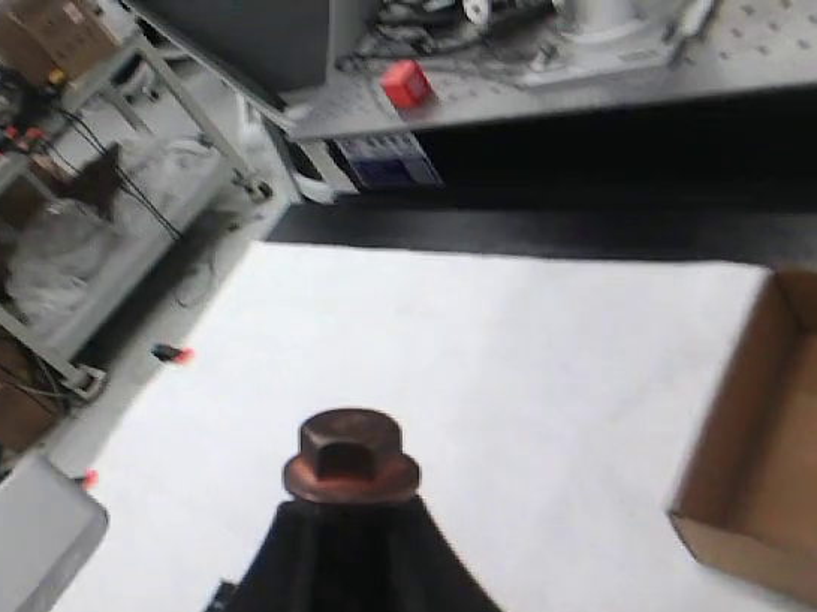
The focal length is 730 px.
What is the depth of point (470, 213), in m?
0.66
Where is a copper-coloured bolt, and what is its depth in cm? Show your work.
Pixel: (349, 463)
Edges: (298, 456), (406, 456)
Apparent size = 406 - 298 = 108 px
True size ≈ 1.6 cm
Distance from the camera = focal length * true size / apparent size = 730 * 1.6 / 108 = 10.8 cm
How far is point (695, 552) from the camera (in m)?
0.36
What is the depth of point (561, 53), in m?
0.62
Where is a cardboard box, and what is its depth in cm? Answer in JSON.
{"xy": [11, 415], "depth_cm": 229.9}
